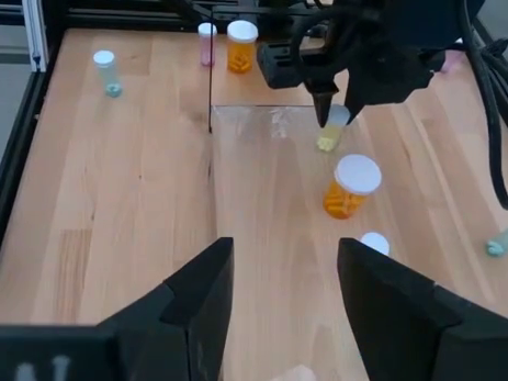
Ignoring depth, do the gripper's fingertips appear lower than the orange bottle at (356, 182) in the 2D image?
Yes.
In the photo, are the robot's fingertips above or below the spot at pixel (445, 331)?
Above.
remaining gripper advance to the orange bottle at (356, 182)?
23.7 centimeters.
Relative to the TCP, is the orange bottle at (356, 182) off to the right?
Yes.
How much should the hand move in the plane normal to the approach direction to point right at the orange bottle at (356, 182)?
Right by 9.1 centimeters, then down by 5.5 centimeters.
